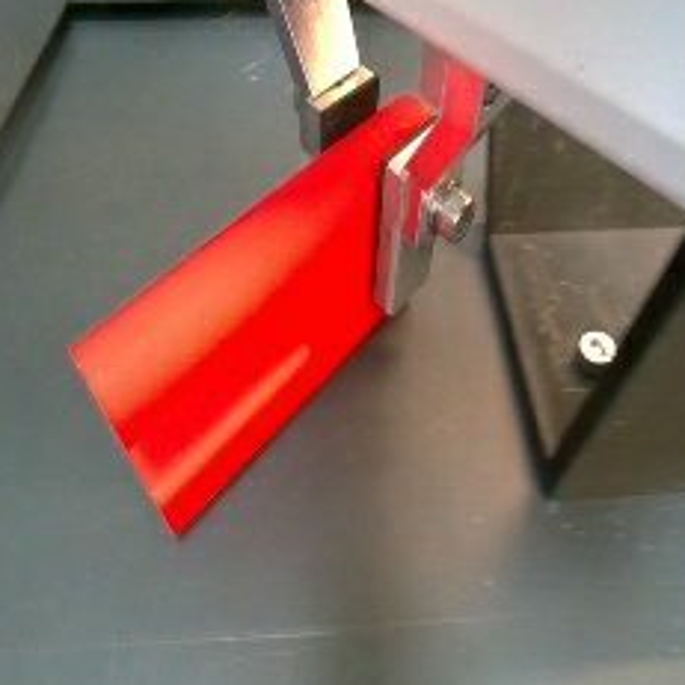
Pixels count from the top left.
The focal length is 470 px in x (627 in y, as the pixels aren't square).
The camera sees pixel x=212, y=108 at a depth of 22.6 cm.
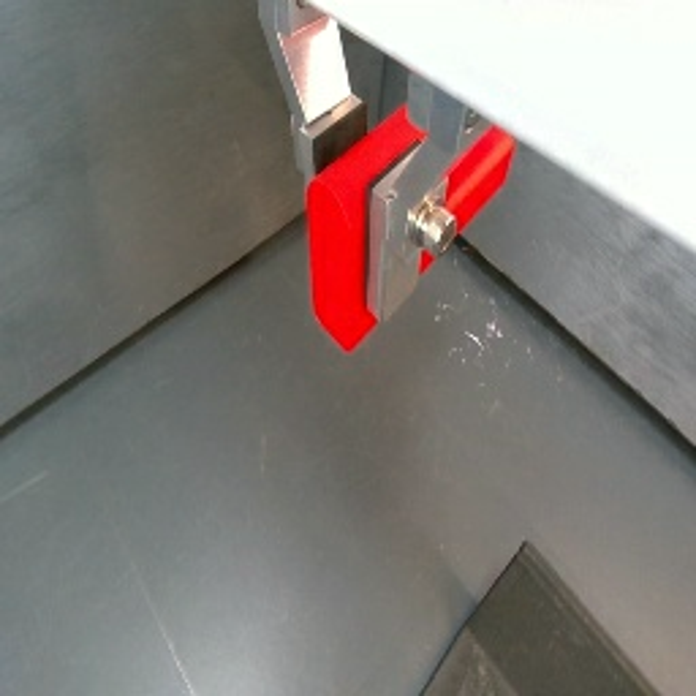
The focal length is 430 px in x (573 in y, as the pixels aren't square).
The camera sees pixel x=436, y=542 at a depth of 21.2 cm.
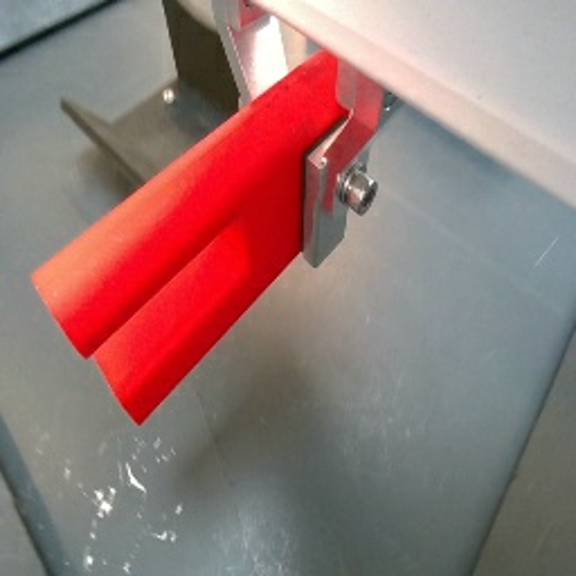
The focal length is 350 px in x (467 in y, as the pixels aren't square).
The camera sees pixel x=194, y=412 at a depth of 18.3 cm.
